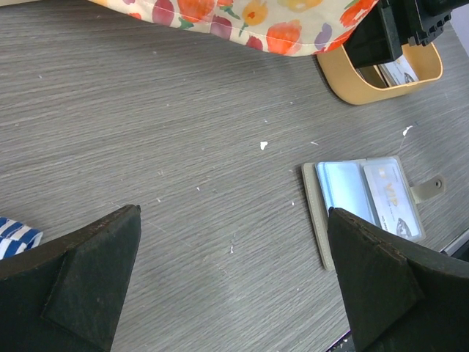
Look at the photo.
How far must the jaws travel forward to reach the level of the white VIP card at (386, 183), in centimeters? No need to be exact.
Around 14 cm to go.
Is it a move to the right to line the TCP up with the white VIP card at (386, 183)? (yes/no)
Yes.
